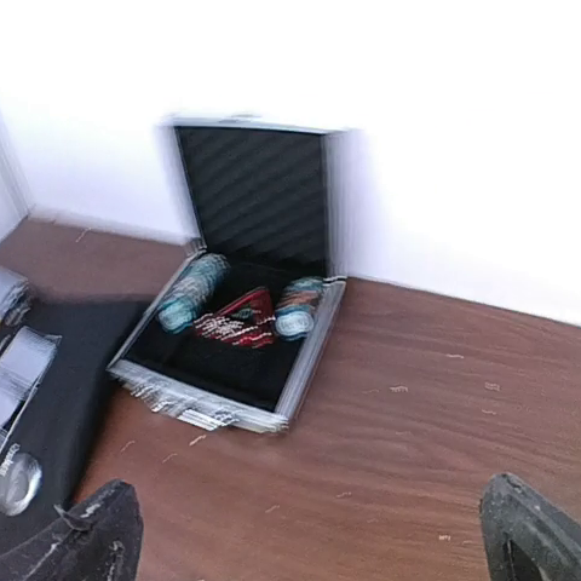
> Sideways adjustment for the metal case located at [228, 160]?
Roughly 3.5 inches left for the metal case.
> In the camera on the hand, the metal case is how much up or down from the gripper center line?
1.7 inches up relative to the gripper axis.
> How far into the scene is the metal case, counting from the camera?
17.3 inches.
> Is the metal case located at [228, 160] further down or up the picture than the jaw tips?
The metal case located at [228, 160] is further up in the picture.
